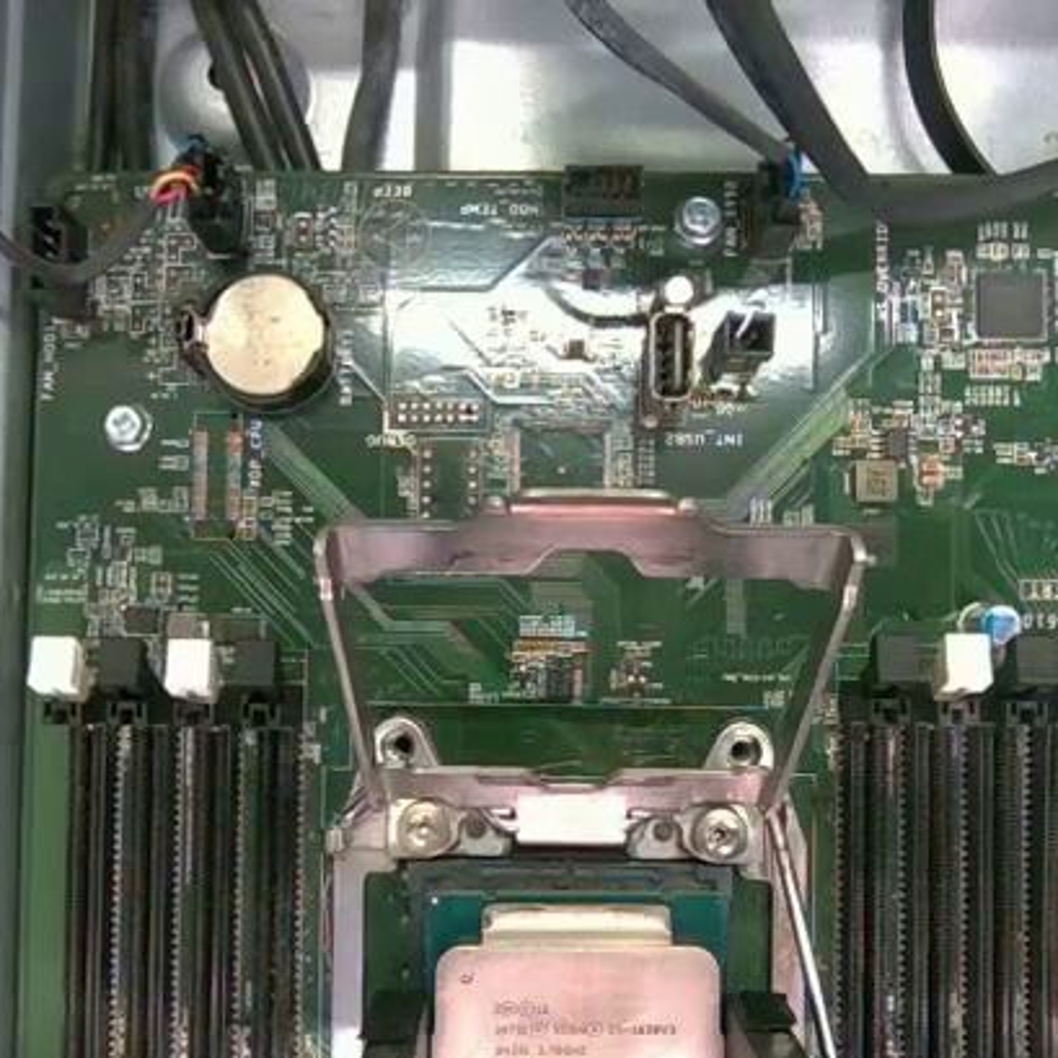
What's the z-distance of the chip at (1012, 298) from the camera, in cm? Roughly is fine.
Roughly 17 cm from the viewpoint.
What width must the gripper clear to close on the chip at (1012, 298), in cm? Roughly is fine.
About 1 cm.
